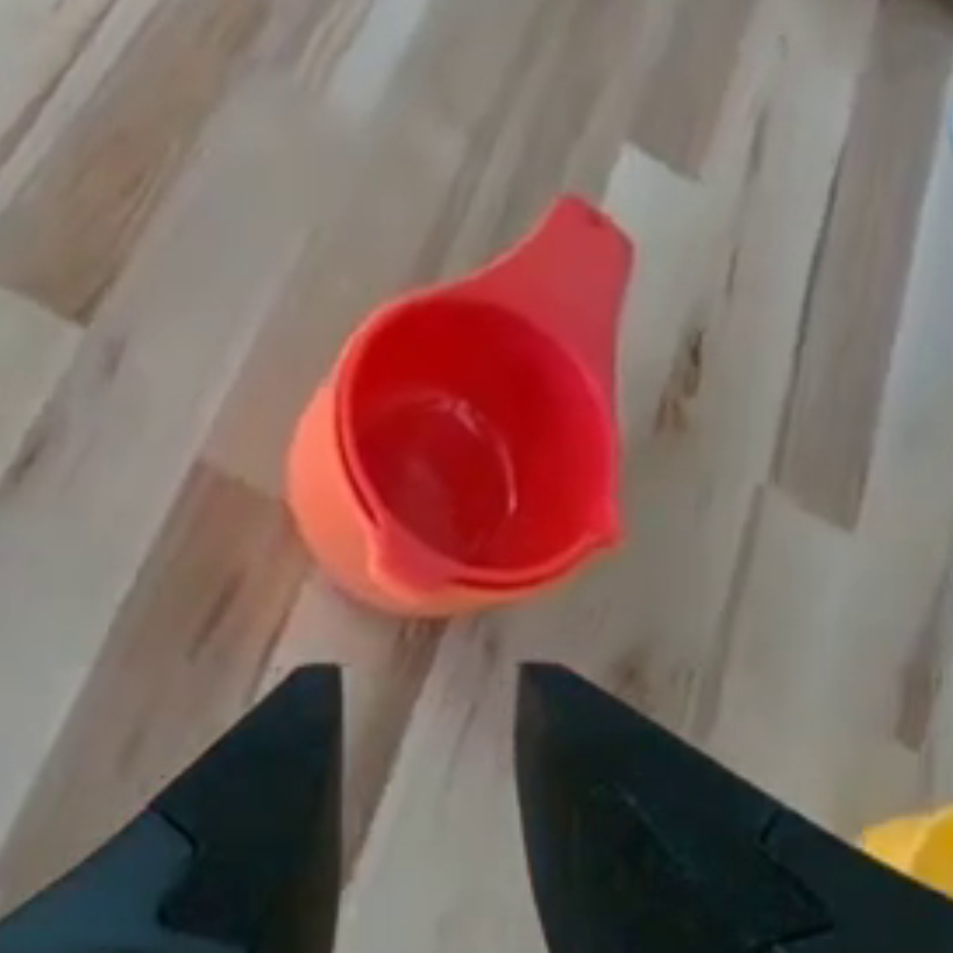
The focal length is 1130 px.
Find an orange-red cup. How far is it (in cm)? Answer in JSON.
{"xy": [452, 462], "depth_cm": 34.0}
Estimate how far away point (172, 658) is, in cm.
30.8
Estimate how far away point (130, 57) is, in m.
0.357
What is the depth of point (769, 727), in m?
0.368
